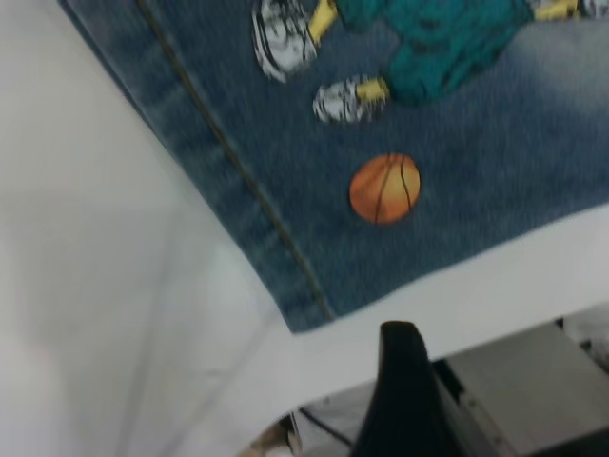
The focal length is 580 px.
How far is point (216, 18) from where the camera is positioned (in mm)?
169

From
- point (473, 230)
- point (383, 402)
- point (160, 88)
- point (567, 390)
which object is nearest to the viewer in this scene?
point (383, 402)

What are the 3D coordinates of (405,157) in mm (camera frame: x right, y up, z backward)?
(33, 27, -205)

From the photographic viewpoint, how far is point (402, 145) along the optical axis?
0.666 feet

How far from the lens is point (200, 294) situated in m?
0.22

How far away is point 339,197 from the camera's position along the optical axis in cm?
20.4

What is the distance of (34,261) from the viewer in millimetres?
203

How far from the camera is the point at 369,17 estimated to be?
181 millimetres

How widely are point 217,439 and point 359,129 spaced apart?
0.476 feet

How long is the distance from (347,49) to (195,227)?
0.08 meters

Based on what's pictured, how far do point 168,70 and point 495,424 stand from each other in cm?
49.4

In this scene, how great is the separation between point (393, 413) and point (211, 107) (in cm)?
12.1

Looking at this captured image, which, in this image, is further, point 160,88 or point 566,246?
point 566,246

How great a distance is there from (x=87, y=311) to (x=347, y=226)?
0.10 m

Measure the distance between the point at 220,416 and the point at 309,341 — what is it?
5.0cm

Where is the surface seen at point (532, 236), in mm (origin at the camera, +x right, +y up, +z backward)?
(96, -1, -254)

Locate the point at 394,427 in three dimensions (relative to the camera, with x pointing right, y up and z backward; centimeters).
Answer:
(1.2, -2.8, -8.6)

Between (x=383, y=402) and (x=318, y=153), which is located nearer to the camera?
(x=383, y=402)

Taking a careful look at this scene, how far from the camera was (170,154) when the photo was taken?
188mm

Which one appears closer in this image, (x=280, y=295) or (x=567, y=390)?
(x=280, y=295)

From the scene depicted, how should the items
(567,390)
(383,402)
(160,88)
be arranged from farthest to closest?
(567,390)
(160,88)
(383,402)

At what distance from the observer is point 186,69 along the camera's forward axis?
173 millimetres

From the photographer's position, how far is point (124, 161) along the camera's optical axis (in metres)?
0.19
